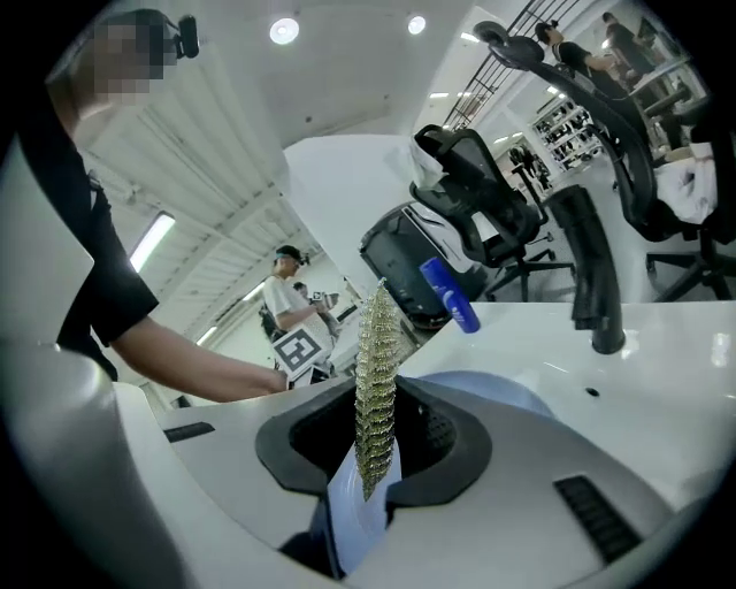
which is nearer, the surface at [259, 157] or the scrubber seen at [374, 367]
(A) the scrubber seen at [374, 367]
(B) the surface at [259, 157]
(A)

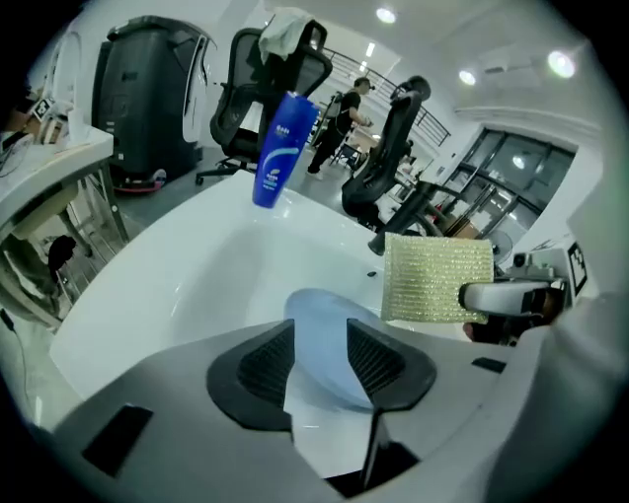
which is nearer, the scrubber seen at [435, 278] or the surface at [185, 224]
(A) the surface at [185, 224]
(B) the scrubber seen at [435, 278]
(B)

